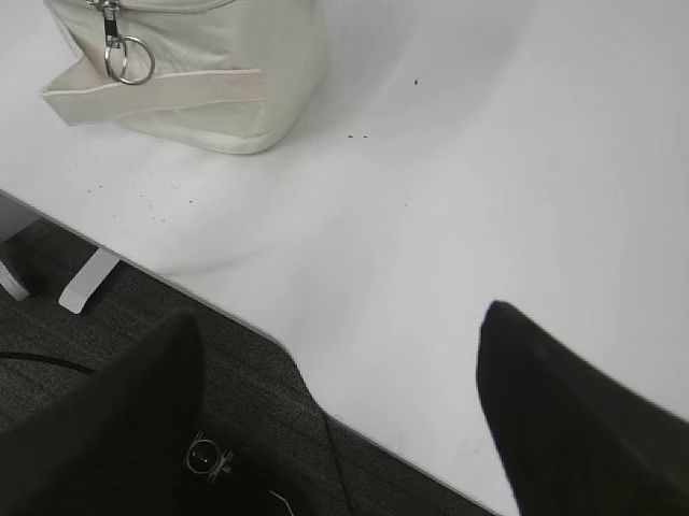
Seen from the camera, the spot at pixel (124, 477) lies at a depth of 81 millimetres.
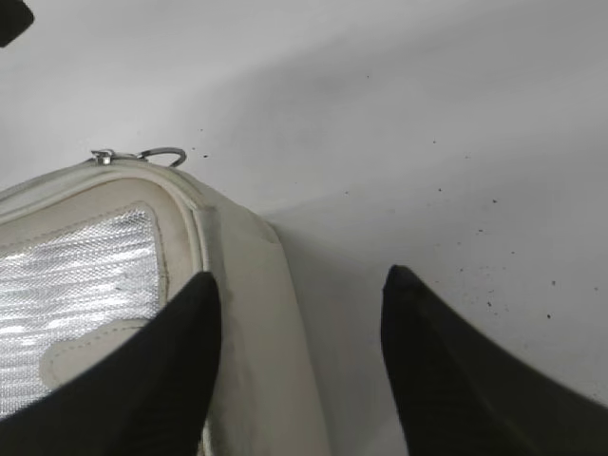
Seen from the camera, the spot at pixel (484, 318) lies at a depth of 240 millimetres.
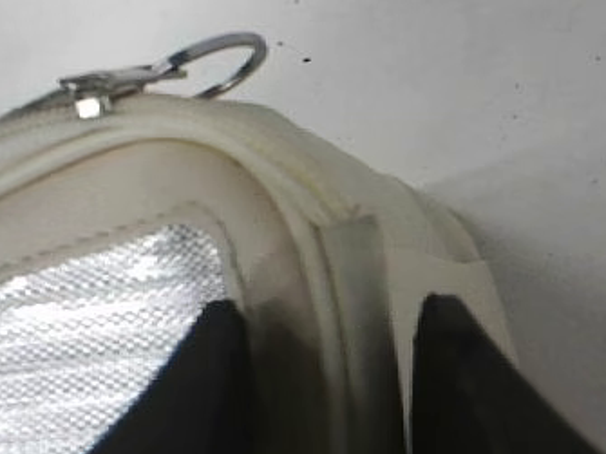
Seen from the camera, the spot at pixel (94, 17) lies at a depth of 262 millimetres.
